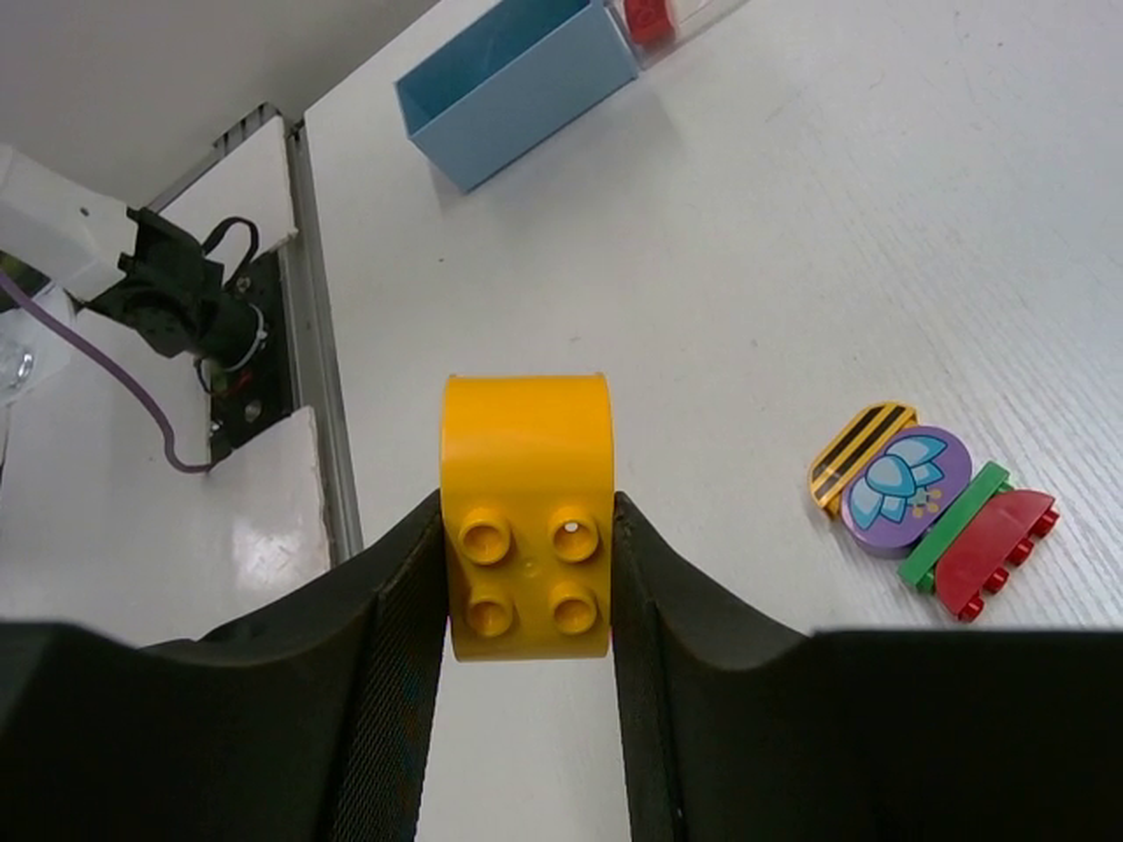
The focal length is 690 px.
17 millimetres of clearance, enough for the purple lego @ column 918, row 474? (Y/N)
N
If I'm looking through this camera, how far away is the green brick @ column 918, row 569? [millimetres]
Around 297 millimetres.
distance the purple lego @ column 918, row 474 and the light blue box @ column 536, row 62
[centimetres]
Estimated: 37.6 centimetres.
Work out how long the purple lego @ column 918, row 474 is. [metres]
It measures roughly 0.064 metres.
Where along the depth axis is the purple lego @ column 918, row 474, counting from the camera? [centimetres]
30.8 centimetres.
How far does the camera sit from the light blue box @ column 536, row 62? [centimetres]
About 48.3 centimetres from the camera.
